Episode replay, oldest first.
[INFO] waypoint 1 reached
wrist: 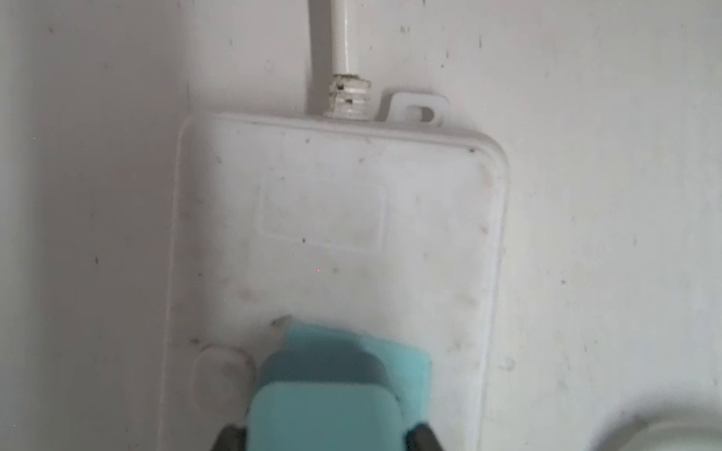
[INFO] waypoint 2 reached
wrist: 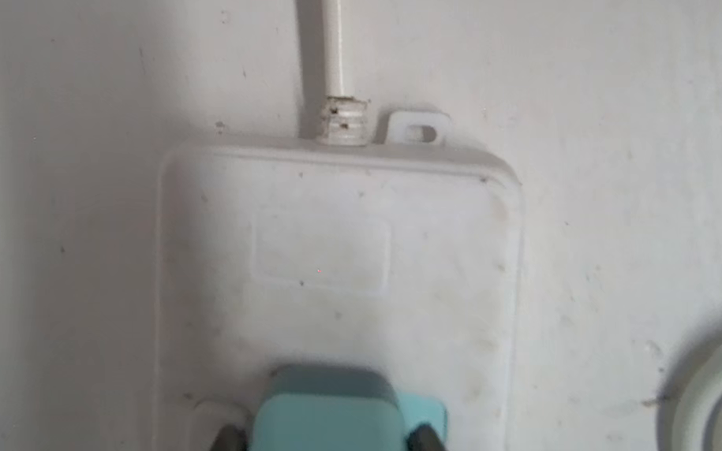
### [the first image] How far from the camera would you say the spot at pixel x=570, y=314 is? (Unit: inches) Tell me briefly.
About 5.7 inches from the camera.

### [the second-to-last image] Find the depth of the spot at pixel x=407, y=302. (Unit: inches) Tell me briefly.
The camera is 4.7 inches from the spot at pixel x=407, y=302.

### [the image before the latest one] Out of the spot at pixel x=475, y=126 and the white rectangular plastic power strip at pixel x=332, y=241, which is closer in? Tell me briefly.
The white rectangular plastic power strip at pixel x=332, y=241 is closer.

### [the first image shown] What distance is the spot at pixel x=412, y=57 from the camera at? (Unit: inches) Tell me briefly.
That's 5.5 inches.

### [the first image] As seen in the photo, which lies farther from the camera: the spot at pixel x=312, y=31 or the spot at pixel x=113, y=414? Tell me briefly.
The farther one is the spot at pixel x=113, y=414.

